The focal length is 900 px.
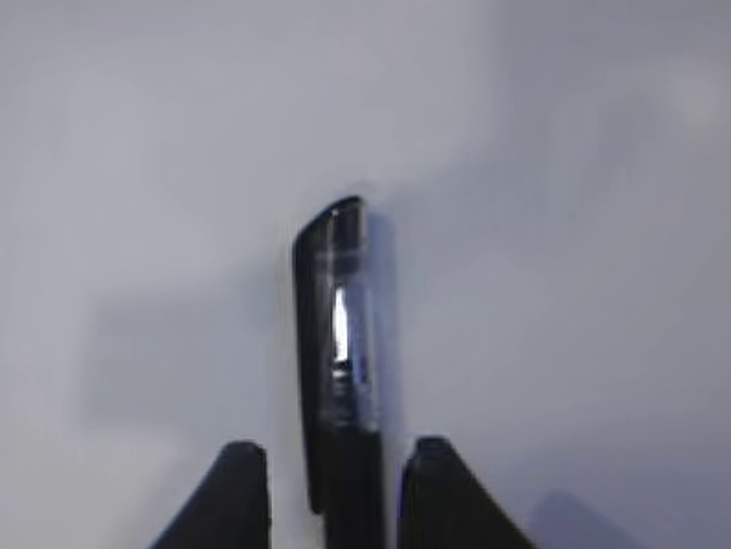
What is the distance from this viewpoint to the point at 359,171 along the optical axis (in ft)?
0.513

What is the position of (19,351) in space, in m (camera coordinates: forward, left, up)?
(0.157, 0.061, -0.014)

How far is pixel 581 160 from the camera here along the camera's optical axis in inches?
6.13

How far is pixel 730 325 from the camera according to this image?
154 millimetres

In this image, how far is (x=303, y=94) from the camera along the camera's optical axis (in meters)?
0.157

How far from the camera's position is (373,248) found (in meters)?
0.156

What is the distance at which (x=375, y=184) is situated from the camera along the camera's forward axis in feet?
0.513

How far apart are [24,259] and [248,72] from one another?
2.03 inches

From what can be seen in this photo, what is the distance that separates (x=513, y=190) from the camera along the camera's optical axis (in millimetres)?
156

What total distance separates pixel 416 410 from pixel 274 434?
0.081ft

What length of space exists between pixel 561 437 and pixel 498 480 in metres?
0.013

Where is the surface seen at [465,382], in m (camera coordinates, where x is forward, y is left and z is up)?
(0.155, -0.017, -0.019)

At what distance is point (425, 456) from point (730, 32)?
9.5 centimetres

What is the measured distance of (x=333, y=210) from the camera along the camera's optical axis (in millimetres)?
149

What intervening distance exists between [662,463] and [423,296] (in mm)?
49

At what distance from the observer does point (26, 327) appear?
15.7cm

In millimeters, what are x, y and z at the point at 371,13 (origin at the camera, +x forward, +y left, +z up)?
(158, -1, 45)
